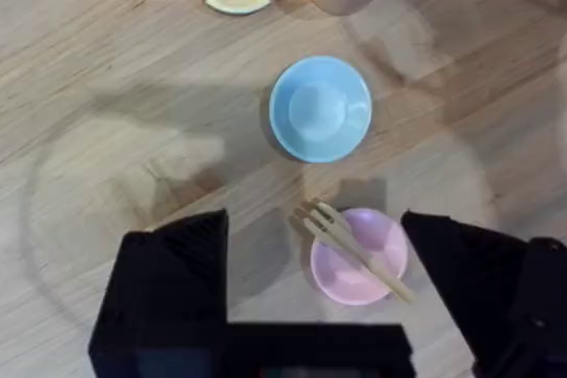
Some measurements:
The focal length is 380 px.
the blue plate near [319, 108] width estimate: 8.0 centimeters
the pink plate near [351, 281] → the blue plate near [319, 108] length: 14.3 centimeters
